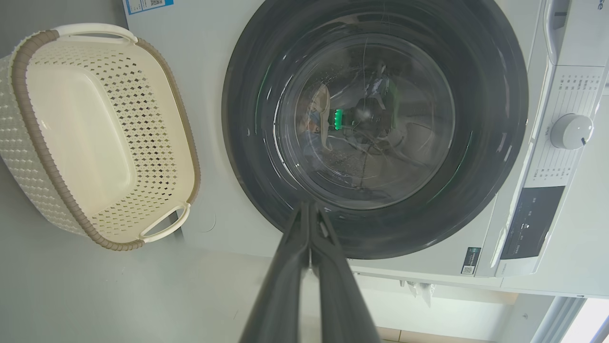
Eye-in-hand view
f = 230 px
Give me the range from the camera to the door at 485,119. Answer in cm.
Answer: 29.7
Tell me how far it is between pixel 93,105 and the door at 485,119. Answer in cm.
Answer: 57.5
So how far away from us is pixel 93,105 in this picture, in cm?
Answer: 35.2
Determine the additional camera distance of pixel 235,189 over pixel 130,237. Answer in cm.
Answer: 10.3
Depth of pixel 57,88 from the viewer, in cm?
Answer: 30.7
